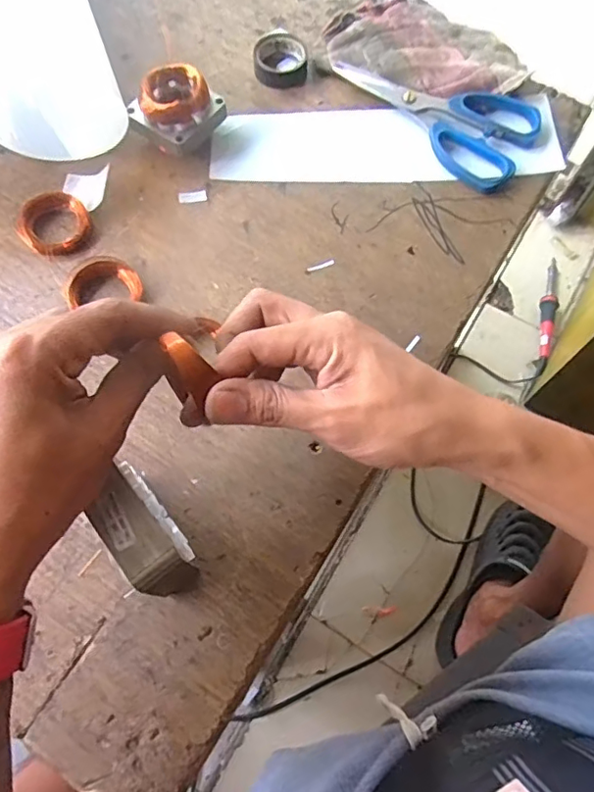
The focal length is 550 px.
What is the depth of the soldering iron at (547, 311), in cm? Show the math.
Opposite edges: (551, 260), (545, 367)
True size parallel to the image plane ≈ 18.5 cm
Size in pixels = √((551 - 545)² + (367 - 260)²) = 107 px
Distance from the camera = focal length × true size / size in pixels = 550 × 18.5 / 107 = 95.1 cm
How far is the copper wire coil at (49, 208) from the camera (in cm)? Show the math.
Opposite edges: (17, 223), (92, 223)
True size parallel to the image plane ≈ 5.6 cm
Size in pixels = 92 - 17 = 75 px
Distance from the camera = focal length × true size / size in pixels = 550 × 5.6 / 75 = 41.1 cm
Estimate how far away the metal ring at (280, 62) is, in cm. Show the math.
Opposite edges: (280, 29), (280, 89)
True size parallel to the image plane ≈ 5.3 cm
Size in pixels = 89 - 29 = 60 px
Distance from the camera = focal length × true size / size in pixels = 550 × 5.3 / 60 = 48.6 cm
